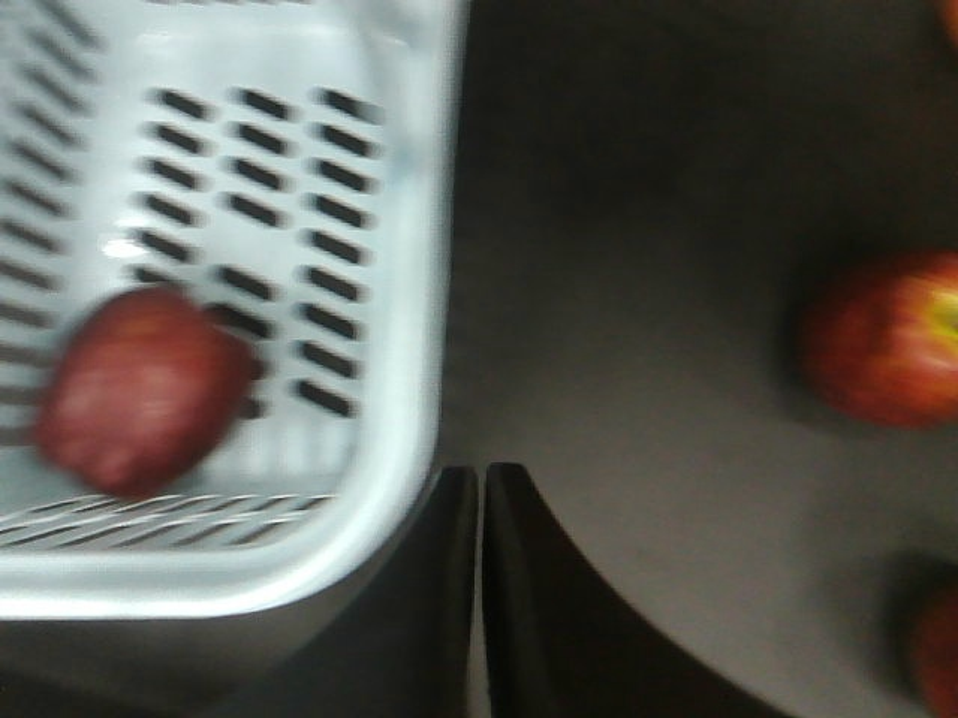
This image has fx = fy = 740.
Query: Give your best guess for how wide the apple near (141,389) is.
Result: I'd estimate 6.7 centimeters.
Query: Which has the larger distance to the camera, the basket near (413,226) or the apple near (141,389)?
Result: The farther one is the apple.
